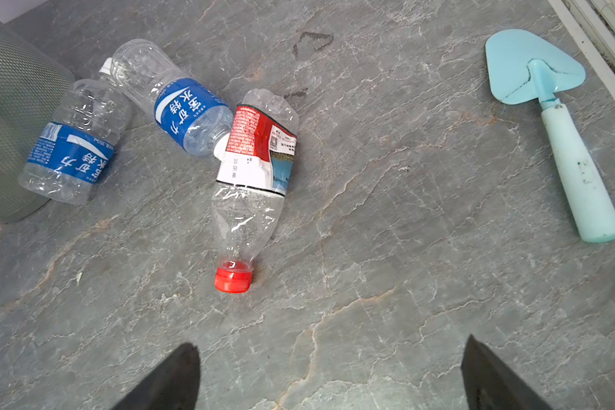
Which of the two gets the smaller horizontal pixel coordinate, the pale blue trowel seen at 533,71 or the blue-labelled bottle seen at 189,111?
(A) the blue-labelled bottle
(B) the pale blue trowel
(A)
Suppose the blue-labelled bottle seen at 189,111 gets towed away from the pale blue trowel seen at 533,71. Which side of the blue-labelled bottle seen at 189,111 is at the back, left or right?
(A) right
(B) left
(A)
